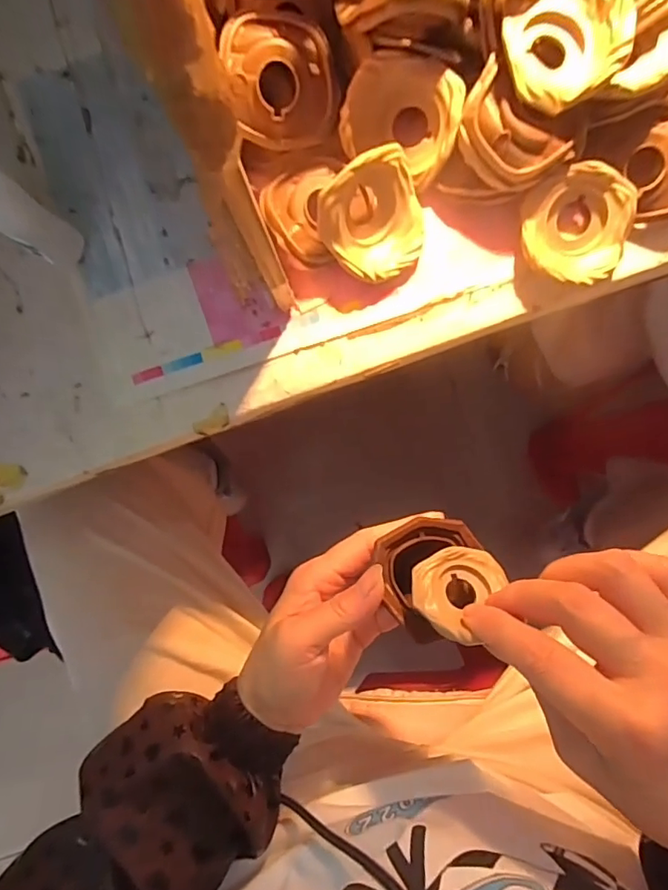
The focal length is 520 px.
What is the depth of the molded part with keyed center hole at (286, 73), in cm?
22.4
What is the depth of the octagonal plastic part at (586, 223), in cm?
24.3
